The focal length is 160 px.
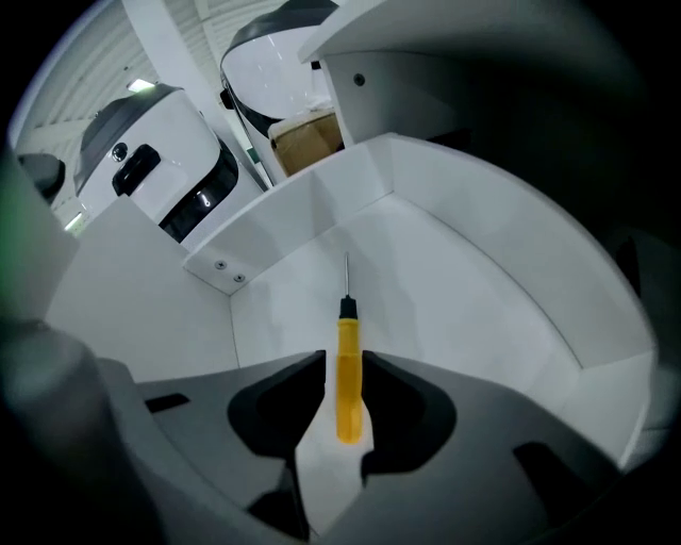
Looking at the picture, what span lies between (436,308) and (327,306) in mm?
96

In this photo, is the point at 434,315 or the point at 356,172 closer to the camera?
the point at 434,315

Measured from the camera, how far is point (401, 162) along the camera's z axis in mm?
154

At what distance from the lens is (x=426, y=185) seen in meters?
0.144

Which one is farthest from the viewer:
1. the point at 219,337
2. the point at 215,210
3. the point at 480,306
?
the point at 215,210

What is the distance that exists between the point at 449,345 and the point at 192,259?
0.845 feet

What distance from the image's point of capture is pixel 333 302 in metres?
0.148

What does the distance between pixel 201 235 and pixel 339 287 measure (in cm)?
57.0

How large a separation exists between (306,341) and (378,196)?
0.190 meters

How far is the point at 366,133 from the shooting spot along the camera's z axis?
166 mm

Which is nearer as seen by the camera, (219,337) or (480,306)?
(480,306)

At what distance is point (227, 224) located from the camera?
5.56 inches

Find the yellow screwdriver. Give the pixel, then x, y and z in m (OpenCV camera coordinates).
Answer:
(348, 346), at (0.004, 0.052, 0.103)

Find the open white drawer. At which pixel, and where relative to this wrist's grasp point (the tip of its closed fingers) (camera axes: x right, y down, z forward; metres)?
(490,267), offset (0.142, -0.056, 0.009)

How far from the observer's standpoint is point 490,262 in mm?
118

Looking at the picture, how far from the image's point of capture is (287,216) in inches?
6.50

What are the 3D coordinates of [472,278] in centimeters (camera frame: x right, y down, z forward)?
(11.5, 0.7, 11.8)

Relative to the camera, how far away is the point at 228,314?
6.77 inches

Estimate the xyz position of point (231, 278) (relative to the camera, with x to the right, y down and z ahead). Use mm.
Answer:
(-138, 9, 178)
